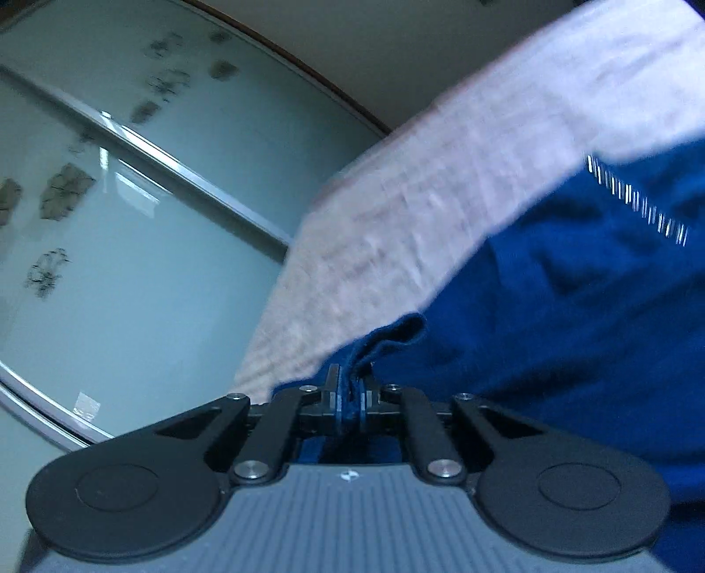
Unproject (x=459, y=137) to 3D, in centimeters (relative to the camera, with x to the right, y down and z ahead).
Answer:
(11.7, -17.3, 31.8)

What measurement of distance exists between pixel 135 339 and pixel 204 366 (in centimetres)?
18.9

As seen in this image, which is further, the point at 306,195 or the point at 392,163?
the point at 306,195

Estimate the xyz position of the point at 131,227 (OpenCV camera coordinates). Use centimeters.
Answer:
(-56.8, -17.4, 69.8)

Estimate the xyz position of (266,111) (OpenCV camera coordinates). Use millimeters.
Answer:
(-300, -646, 1004)

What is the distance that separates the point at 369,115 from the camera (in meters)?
1.29

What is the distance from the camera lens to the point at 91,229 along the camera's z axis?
62.9cm

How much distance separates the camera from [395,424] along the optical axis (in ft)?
0.30

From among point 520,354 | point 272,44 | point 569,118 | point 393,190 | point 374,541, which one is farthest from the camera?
point 272,44

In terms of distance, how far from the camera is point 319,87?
3.899 feet

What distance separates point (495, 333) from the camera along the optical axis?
16.0cm

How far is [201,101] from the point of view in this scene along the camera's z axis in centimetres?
85.5

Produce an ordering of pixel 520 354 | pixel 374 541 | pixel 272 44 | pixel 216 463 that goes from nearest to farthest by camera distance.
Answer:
1. pixel 374 541
2. pixel 216 463
3. pixel 520 354
4. pixel 272 44

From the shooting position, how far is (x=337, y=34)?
991 millimetres

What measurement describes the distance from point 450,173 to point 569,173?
0.14m

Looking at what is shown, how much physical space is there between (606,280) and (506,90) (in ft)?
0.91

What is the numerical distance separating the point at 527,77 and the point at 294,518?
0.40 m

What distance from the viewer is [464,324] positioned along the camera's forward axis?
0.18 m

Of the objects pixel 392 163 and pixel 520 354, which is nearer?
pixel 520 354

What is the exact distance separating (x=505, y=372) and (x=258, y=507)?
0.12 m

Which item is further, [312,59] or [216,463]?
[312,59]

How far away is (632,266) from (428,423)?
0.392 ft

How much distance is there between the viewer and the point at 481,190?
9.58 inches
